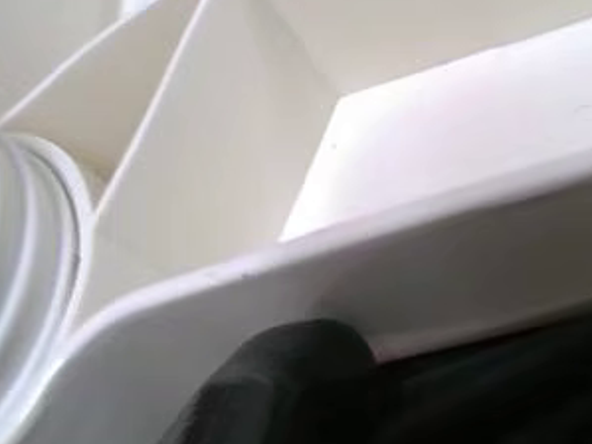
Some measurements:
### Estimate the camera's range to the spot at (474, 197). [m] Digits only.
0.074

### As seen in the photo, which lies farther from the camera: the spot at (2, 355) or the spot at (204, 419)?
spot at (2, 355)

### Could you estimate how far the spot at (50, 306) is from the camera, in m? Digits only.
0.099

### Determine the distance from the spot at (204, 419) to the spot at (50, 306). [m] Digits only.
0.034

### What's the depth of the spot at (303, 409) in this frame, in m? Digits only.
0.075

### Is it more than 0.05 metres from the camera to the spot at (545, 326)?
Yes

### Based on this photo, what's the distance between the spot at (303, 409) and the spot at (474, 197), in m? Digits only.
0.025

